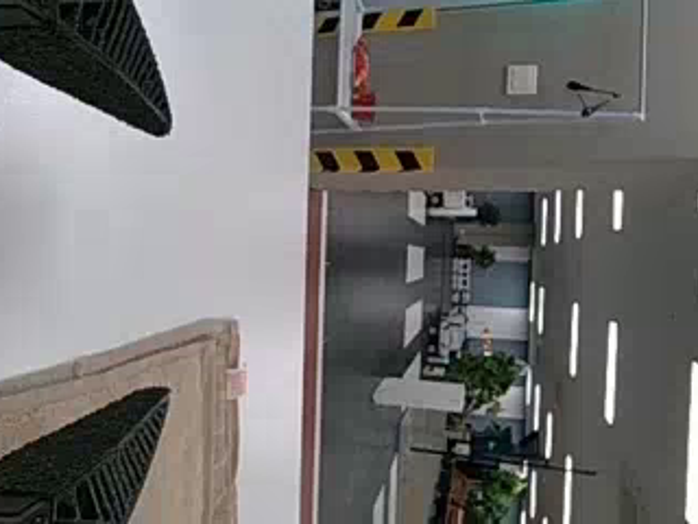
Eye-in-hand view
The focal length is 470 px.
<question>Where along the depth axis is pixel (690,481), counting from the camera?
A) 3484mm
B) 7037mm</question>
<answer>A</answer>
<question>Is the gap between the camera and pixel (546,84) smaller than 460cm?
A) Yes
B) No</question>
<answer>A</answer>
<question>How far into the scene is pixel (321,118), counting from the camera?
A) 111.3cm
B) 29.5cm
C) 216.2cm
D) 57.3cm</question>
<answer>C</answer>
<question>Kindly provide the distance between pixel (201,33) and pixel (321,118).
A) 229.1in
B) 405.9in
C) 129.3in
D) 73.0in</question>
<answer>D</answer>
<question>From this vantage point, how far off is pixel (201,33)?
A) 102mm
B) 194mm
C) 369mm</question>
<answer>C</answer>
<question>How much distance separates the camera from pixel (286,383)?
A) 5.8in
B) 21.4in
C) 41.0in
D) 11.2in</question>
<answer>B</answer>
